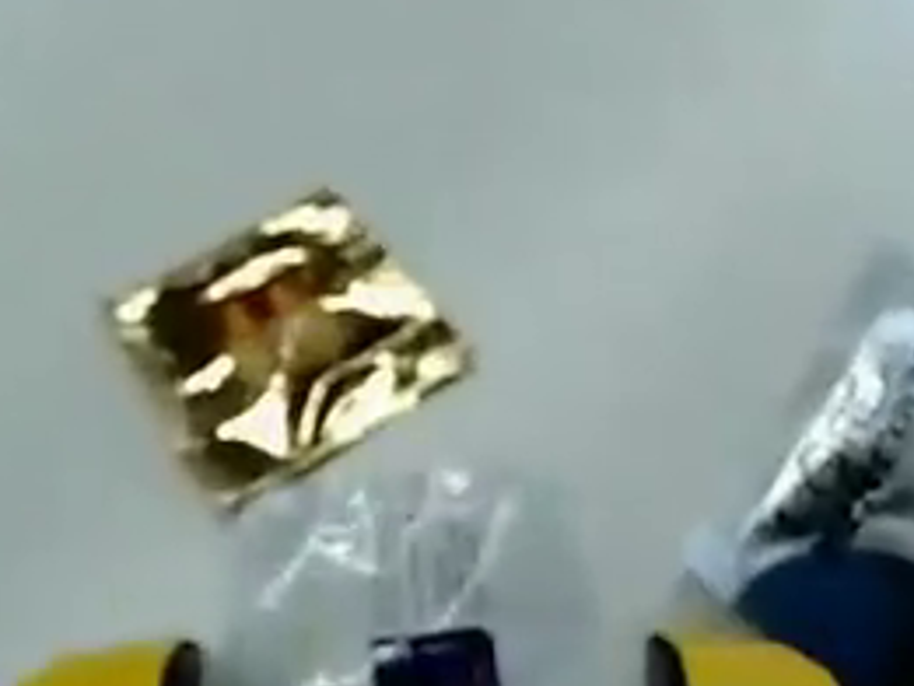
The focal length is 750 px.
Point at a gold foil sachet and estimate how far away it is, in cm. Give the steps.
Location: (281, 341)
Endpoints: (171, 408), (407, 278)
Apparent size = sqrt((407 - 171)**2 + (408 - 278)**2) = 269 px
Real size ~ 5.9 cm
Distance from the camera = focal length * real size / apparent size = 750 * 5.9 / 269 = 16.4 cm
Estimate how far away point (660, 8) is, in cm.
23.6
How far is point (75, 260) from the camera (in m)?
0.173
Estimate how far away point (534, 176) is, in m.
0.186
